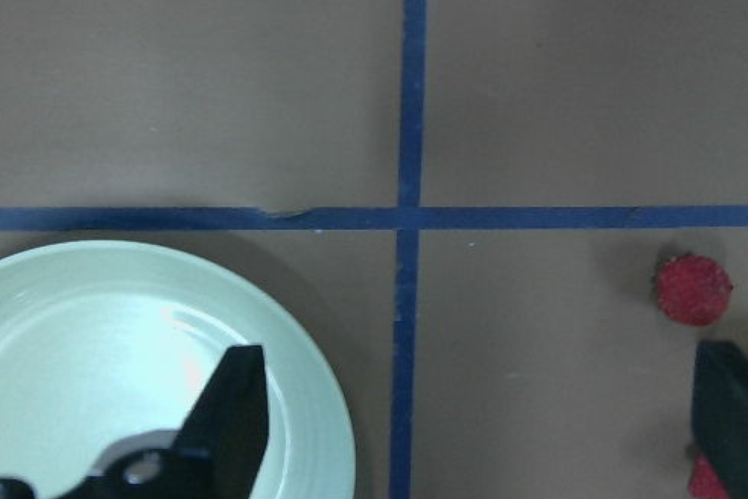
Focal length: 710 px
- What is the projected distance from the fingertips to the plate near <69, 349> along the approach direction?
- About 0.108 metres along the axis.
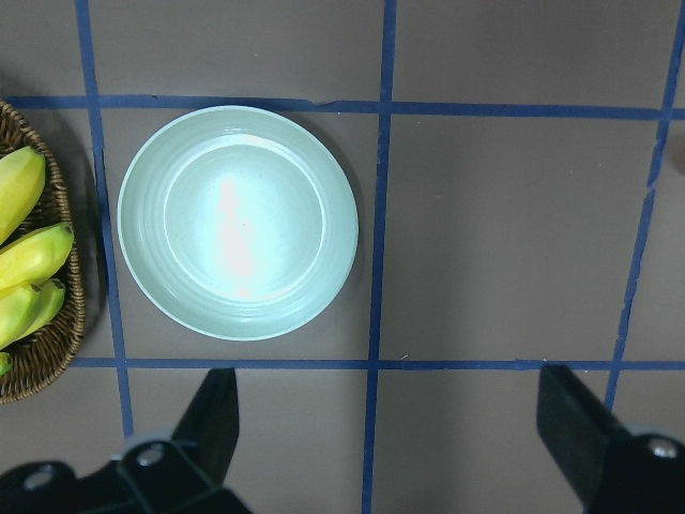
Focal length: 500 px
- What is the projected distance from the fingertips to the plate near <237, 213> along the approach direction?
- About 0.273 metres along the axis.
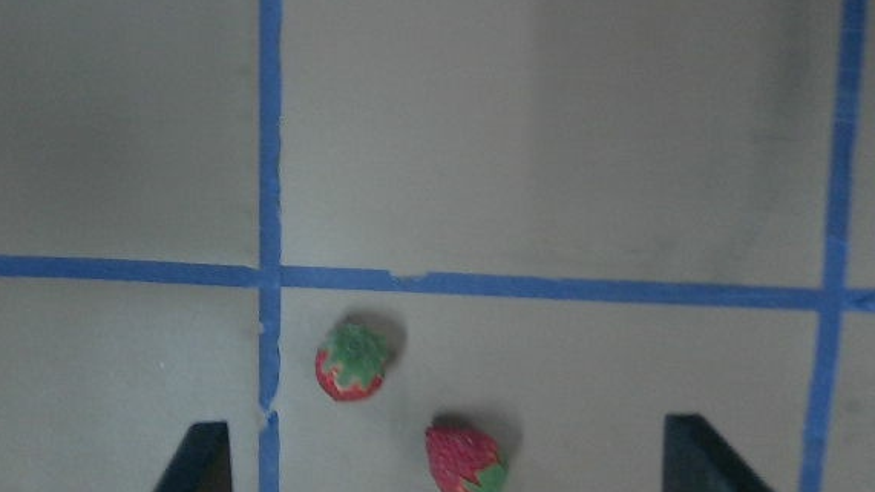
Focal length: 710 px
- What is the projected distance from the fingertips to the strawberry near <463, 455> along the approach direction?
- About 0.130 metres along the axis.
